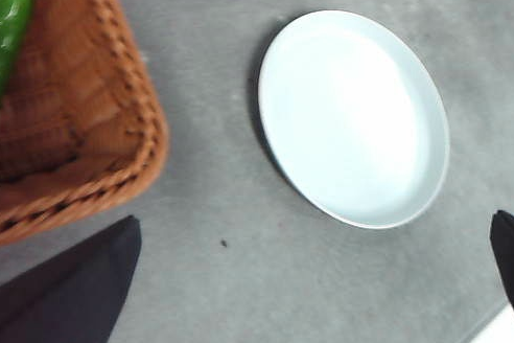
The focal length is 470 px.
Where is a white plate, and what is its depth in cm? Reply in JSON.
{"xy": [353, 112], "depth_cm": 40.9}
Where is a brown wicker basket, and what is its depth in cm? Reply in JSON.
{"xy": [74, 143], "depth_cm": 28.2}
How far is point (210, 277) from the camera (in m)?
0.304
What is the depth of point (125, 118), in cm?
26.0
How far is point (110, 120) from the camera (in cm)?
26.8
